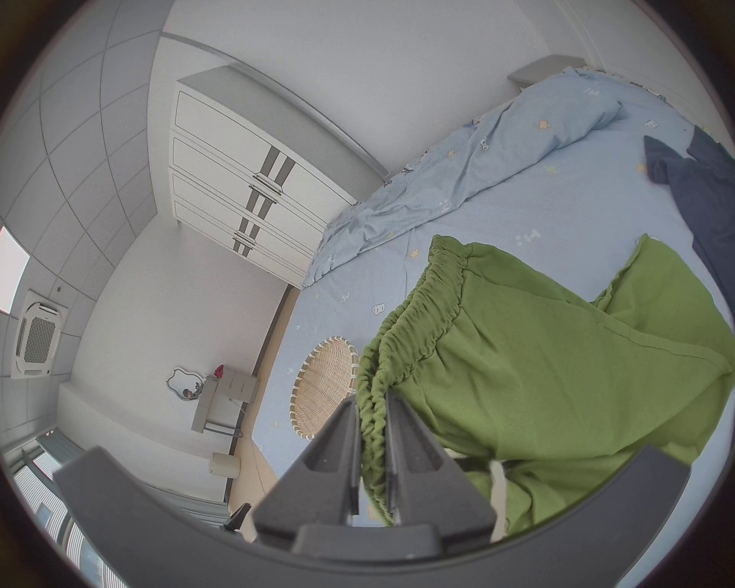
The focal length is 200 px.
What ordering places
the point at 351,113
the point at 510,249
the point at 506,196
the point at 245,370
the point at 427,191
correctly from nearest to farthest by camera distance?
the point at 510,249
the point at 506,196
the point at 427,191
the point at 351,113
the point at 245,370

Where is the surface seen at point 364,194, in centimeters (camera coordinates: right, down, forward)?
(-1.3, -68.5, 127.2)

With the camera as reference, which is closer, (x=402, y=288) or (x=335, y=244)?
(x=402, y=288)

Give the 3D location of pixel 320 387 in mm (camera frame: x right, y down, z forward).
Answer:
(-139, 280, 558)

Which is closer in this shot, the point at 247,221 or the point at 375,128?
the point at 375,128

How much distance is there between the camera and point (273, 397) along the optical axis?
0.77 m

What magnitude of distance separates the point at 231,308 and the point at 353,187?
2292 millimetres

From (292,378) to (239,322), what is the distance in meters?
2.27

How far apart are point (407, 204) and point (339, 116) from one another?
118.2 centimetres

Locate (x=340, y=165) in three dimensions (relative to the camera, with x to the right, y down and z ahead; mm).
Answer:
(-173, -865, 1186)

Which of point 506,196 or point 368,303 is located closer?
point 506,196

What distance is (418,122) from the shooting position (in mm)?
1093

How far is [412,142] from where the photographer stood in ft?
4.04

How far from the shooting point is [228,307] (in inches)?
93.15

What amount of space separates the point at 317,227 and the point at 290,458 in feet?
4.86

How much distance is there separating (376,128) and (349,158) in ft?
1.04

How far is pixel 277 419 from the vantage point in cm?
65.5

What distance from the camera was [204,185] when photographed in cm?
126.6

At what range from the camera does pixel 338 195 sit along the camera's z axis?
4.021ft

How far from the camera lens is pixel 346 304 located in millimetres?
709

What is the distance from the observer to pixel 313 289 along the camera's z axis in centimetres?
105.1

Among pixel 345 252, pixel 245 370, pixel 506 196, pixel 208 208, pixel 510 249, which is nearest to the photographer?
pixel 510 249

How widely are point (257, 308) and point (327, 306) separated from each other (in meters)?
2.20
